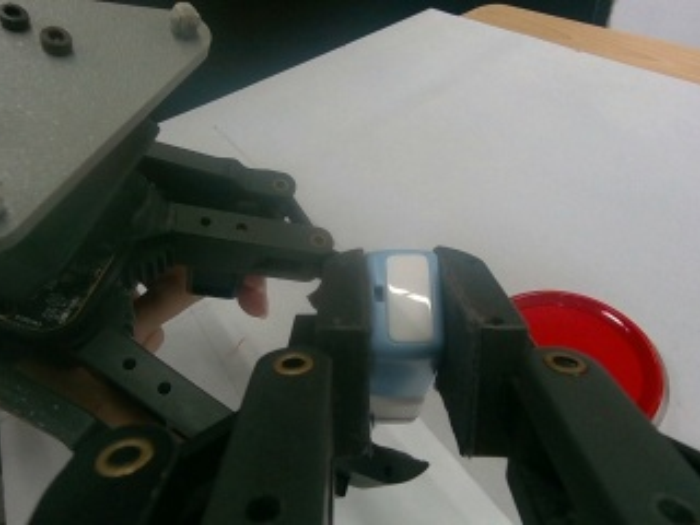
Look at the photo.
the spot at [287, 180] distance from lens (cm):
15.0
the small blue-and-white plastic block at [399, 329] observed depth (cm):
8.9
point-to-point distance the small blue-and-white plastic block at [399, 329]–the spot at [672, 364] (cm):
17.4
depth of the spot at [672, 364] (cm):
20.1
